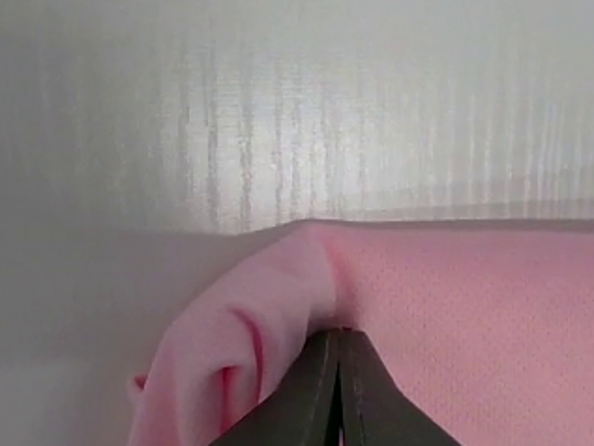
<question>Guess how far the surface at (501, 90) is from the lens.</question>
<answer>164 millimetres.</answer>
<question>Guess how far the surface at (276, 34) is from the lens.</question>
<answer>146 millimetres.</answer>
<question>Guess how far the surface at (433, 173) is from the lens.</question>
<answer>162 millimetres.</answer>
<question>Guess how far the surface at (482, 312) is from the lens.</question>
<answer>158 millimetres.</answer>
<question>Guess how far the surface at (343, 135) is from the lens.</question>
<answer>154 millimetres.</answer>
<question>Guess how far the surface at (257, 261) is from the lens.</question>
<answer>148 millimetres.</answer>
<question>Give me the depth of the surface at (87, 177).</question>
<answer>141 millimetres.</answer>
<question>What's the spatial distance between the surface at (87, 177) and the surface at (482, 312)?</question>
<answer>85 millimetres.</answer>
